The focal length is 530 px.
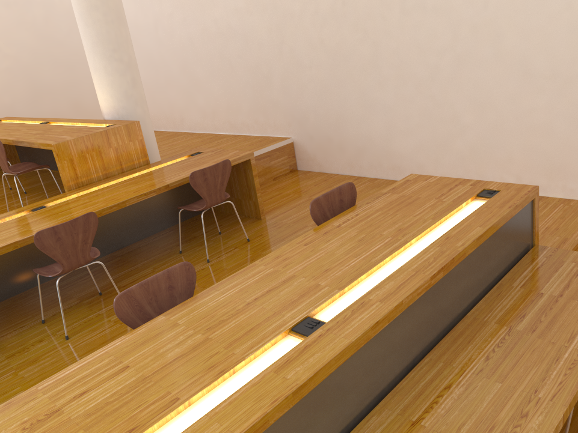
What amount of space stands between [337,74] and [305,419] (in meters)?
4.08

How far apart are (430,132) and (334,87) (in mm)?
1111

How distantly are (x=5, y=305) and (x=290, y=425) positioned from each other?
304 centimetres

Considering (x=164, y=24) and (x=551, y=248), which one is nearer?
(x=551, y=248)

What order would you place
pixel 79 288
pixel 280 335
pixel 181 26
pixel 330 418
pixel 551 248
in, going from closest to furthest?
pixel 330 418
pixel 280 335
pixel 551 248
pixel 79 288
pixel 181 26

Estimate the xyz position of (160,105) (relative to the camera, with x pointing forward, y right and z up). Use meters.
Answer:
(7.48, -1.80, 1.55)

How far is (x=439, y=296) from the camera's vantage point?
2138 millimetres

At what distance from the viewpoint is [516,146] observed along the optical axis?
13.7 feet

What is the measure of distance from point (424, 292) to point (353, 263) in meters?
0.34

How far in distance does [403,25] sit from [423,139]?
987 millimetres

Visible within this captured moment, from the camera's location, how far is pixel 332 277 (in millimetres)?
2153

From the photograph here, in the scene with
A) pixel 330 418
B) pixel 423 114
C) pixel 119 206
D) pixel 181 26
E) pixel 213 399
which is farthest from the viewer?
pixel 181 26

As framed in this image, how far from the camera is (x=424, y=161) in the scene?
4.83m

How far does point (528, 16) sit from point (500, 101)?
2.12 feet

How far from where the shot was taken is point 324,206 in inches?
113

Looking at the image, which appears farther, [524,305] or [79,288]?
[79,288]

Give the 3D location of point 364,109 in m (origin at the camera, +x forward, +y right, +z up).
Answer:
(5.08, 0.72, 1.03)

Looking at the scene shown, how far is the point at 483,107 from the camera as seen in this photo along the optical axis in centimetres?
426

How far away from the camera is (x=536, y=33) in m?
3.79

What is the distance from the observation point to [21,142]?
452 centimetres

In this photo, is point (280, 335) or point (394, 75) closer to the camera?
point (280, 335)

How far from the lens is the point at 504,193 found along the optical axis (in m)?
2.71

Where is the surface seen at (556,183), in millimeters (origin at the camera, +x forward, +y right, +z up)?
(4072, 2058, 254)
